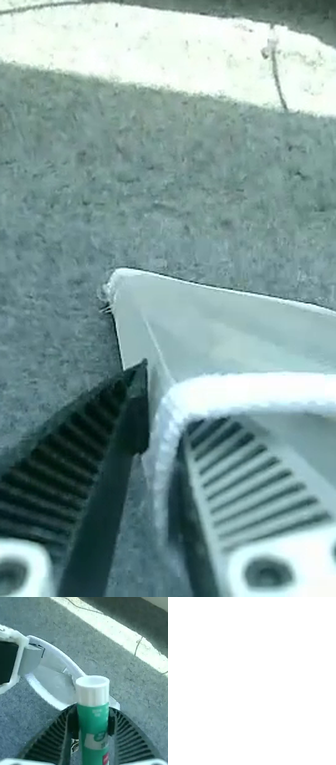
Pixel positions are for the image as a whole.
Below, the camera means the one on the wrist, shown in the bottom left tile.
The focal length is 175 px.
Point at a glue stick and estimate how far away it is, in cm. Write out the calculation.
Position in the image: (92, 700)
Endpoints: (79, 722), (107, 722)
Size in pixels = 107 − 79 = 28 px
Real size ≈ 1.9 cm
Depth = focal length × real size / size in pixels = 175 × 1.9 / 28 = 11.9 cm
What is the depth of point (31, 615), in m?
0.435
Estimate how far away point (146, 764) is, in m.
0.075
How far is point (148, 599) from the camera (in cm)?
47.4
